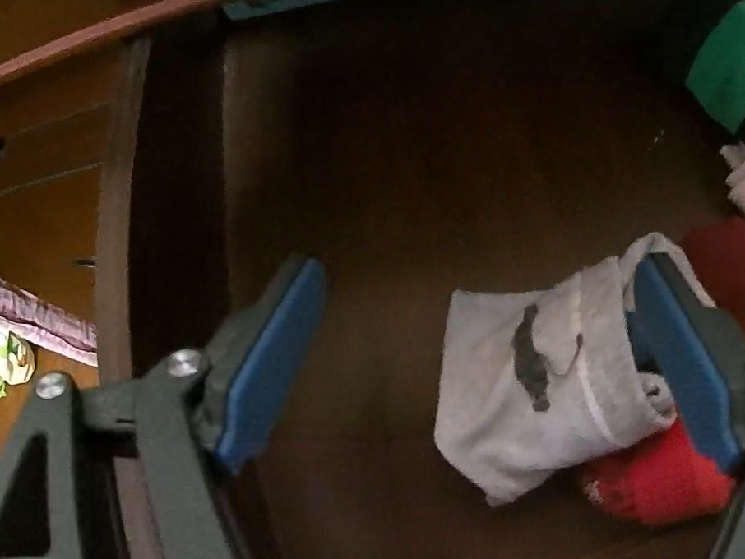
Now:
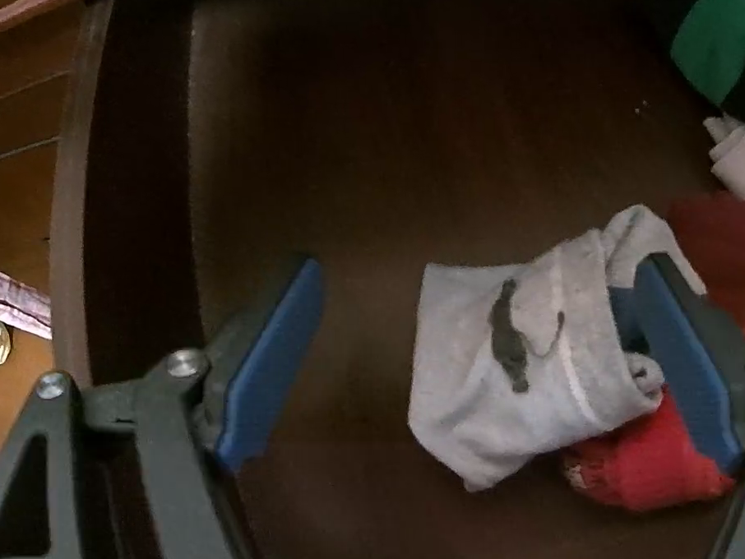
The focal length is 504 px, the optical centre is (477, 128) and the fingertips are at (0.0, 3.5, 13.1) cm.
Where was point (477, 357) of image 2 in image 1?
[500, 378]
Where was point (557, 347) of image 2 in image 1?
[576, 368]
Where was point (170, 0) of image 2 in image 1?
[204, 35]
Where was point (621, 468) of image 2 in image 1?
[636, 483]
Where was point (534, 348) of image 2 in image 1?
[554, 368]
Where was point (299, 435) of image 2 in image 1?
[330, 456]
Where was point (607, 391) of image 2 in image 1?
[621, 409]
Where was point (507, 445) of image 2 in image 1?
[528, 462]
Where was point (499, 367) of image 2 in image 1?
[521, 387]
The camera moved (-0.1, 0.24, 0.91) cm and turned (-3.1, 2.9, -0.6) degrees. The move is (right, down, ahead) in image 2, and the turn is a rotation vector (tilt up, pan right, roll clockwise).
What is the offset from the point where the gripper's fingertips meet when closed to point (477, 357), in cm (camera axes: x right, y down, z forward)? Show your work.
Same point in image 1: (500, 378)
Lens distortion: too large to triangulate
Depth by eye ~ 13.3 cm
Right of the camera ~ 0.0 cm
Down from the camera ~ 6.5 cm
Offset = (right, down, depth) - fingertips = (0.0, 6.5, 13.3) - (0.0, 3.5, 13.1) = (0.0, 3.0, 0.2) cm
Between the fingers? no
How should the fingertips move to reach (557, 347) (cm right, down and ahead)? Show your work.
Same point in image 1: (576, 368)
Lens distortion: too large to triangulate
Depth by eye ~ 12.3 cm
Right of the camera ~ 2.1 cm
Down from the camera ~ 5.8 cm
Offset = (right, down, depth) - fingertips = (2.1, 5.8, 12.3) - (0.0, 3.5, 13.1) = (2.1, 2.3, -0.8) cm
Between the fingers? no
